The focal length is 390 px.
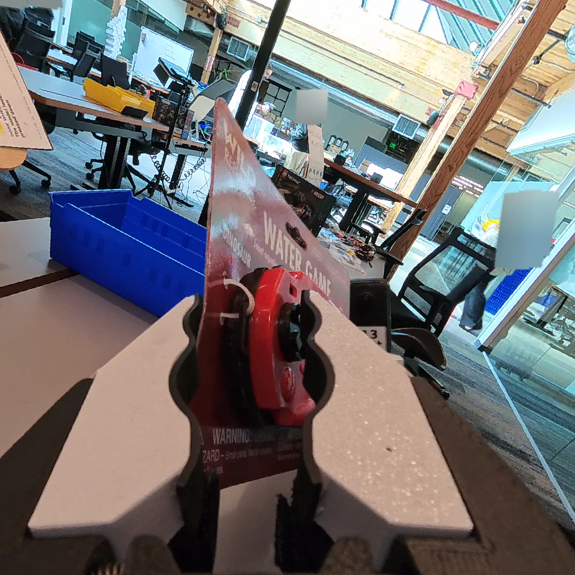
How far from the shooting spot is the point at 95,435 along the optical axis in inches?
2.79

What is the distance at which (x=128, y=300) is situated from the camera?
58.5 centimetres

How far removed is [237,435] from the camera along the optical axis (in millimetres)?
147

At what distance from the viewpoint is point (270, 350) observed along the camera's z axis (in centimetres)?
13.8

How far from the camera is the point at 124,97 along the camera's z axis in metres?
2.57

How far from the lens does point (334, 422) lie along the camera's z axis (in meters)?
0.08

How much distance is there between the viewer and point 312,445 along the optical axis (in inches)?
2.86

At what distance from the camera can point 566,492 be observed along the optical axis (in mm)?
2364

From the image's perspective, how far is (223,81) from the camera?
11.235 ft
